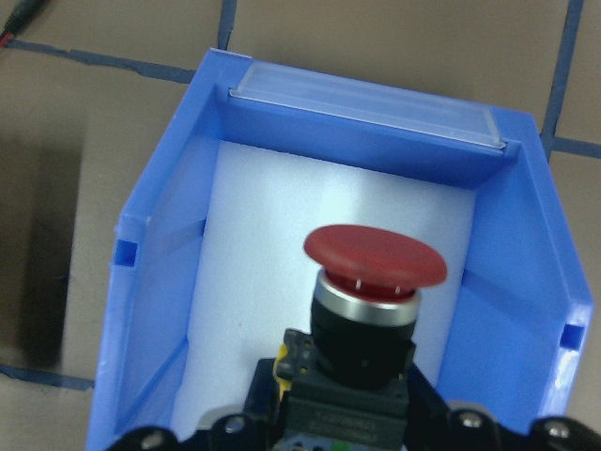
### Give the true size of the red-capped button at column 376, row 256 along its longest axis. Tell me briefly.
Looks like 4.3 cm.

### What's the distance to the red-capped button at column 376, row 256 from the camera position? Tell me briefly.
I'd estimate 12.4 cm.

